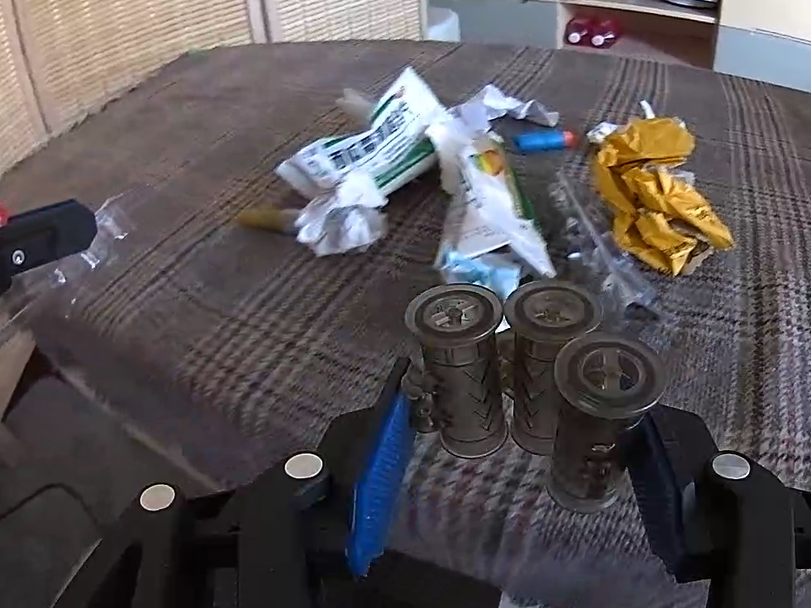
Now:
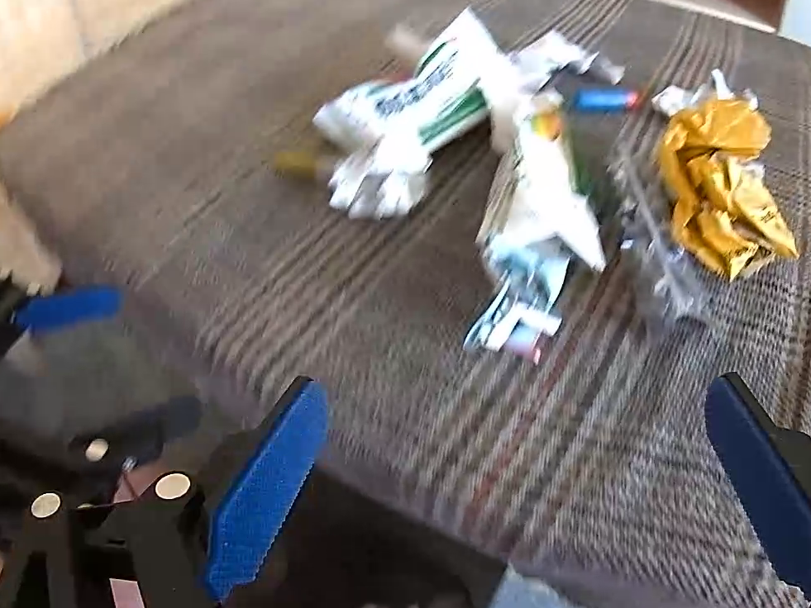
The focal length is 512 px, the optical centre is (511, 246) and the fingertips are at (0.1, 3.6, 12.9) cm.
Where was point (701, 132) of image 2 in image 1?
[631, 148]
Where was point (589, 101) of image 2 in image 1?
[529, 143]
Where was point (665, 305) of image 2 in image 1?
[615, 300]
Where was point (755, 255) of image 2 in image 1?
[694, 250]
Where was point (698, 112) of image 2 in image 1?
[626, 132]
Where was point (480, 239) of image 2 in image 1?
[438, 263]
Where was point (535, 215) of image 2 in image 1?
[485, 230]
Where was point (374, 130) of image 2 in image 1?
[333, 176]
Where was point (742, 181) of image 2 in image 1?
[674, 187]
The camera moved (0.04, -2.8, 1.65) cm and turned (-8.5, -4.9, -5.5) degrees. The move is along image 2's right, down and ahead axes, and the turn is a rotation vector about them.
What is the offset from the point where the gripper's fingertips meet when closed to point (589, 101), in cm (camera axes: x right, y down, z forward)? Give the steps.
Match in image 1: (529, 143)
Lens distortion: too large to triangulate
Depth by eye ≈ 32.7 cm
Right of the camera ≈ 5.2 cm
Down from the camera ≈ -9.7 cm
From the fingertips = (right, down, depth) − fingertips = (5.2, -9.7, 32.7) − (0.1, 3.6, 12.9) = (5.1, -13.3, 19.8) cm
Between the fingers? no
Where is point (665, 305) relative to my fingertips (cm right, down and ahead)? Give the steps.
Match in image 1: (615, 300)
Lens distortion: small
Corrected for the turn = (615, 300) rotated by (8.5, 4.9, 5.5) degrees = (659, 236)
Shift in y = 236 − 305 = -69 px
Pixels from centre = 236 − 246 = -10 px
Depth = (focal length × move down − pixels from centre × move ahead) / shift = (512 × (-2.8) − (-10) × 1.65) / (-69) = (-1433.6 − (-16.5)) / (-69) = -1417.1 / (-69) = 20.5 cm
Right of the camera ≈ 6.4 cm
Down from the camera ≈ 2.4 cm
From the fingertips = (right, down, depth) − fingertips = (6.4, 2.4, 20.5) − (0.1, 3.6, 12.9) = (6.3, -1.2, 7.6) cm
Between the fingers? no
